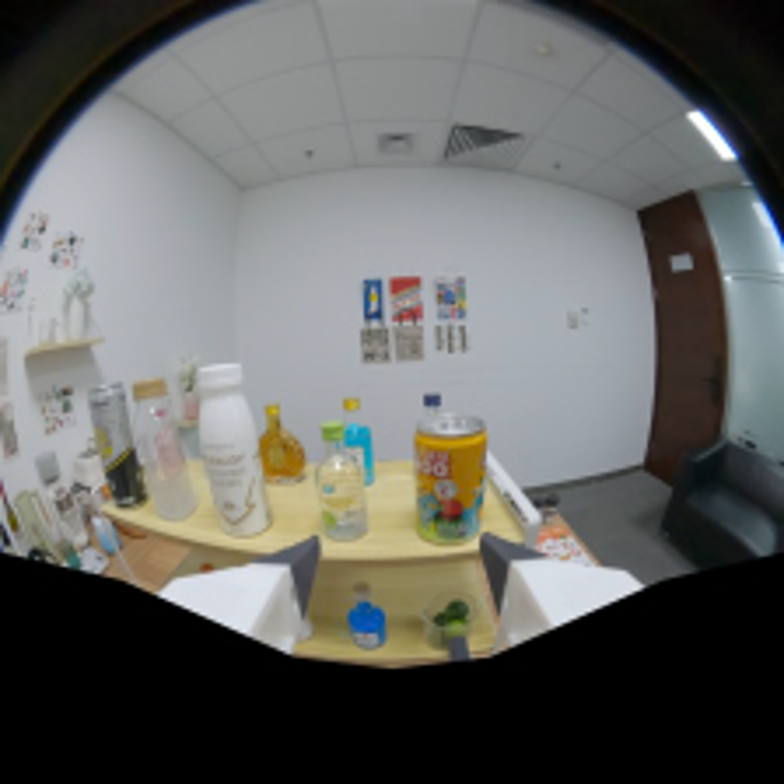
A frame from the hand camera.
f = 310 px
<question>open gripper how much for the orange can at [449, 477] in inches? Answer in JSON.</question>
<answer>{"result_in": 1.9}</answer>
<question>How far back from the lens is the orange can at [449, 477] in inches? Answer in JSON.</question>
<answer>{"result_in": 8.0}</answer>
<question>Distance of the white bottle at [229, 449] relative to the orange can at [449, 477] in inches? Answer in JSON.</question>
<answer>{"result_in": 6.6}</answer>
